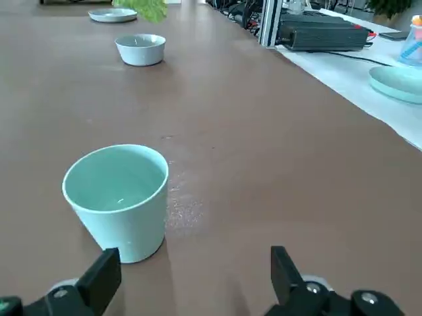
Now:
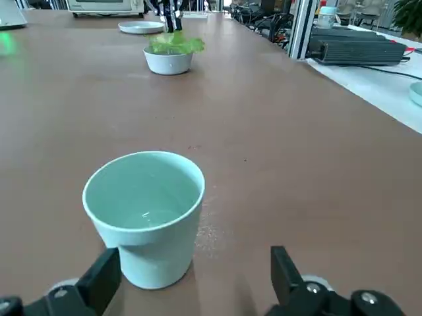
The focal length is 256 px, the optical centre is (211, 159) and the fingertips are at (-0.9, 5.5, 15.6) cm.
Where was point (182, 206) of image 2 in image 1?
[150, 191]
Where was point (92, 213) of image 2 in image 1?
[71, 199]
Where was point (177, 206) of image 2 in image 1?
[148, 191]
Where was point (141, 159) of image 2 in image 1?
[113, 152]
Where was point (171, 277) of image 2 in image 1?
[144, 252]
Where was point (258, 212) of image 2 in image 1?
[225, 194]
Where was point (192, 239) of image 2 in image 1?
[161, 219]
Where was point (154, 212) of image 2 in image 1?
[128, 198]
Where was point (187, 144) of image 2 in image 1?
[160, 134]
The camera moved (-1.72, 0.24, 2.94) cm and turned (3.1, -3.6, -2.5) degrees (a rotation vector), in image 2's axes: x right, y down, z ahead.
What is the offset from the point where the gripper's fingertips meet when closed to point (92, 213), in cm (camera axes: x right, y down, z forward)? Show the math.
Match in image 1: (71, 199)
Lens distortion: small
Corrected for the turn = (71, 199) rotated by (-3.1, 3.6, 2.5) degrees = (88, 206)
Shift in y = 206 − 213 = -7 px, too small to triangulate
Depth by eye ≈ 15.1 cm
Right of the camera = (x − centre x) × depth ÷ focal length = (92 − 211) × 15.1 ÷ 256 = -7.0 cm
Down from the camera = (y − centre y) × depth ÷ focal length = (213 − 159) × 15.1 ÷ 256 = 3.2 cm
Offset = (right, down, depth) − fingertips = (-7.0, 3.2, 15.1) − (-0.9, 5.5, 15.6) = (-6.1, -2.3, -0.5) cm
Would closing now pinch that exact spot? no
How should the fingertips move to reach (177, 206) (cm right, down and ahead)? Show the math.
Match in image 1: (148, 191)
Lens distortion: small
Corrected for the turn = (148, 191) rotated by (-3.1, 3.6, 2.5) degrees = (163, 202)
Shift in x = 163 − 177 = -14 px
Pixels from centre = 163 − 211 = -48 px
Depth = (focal length × move right − pixels from centre × move ahead) ÷ shift = (256 × (-1.72) − (-48) × 2.94) ÷ (-14) = (-440.32 − (-141.12)) ÷ (-14) = -299.2 ÷ (-14) = 21.4 cm
Right of the camera = (x − centre x) × depth ÷ focal length = (177 − 211) × 21.4 ÷ 256 = -2.8 cm
Down from the camera = (y − centre y) × depth ÷ focal length = (206 − 159) × 21.4 ÷ 256 = 3.9 cm
Offset = (right, down, depth) − fingertips = (-2.8, 3.9, 21.4) − (-0.9, 5.5, 15.6) = (-1.9, -1.6, 5.8) cm
Would closing now pinch that exact spot? no
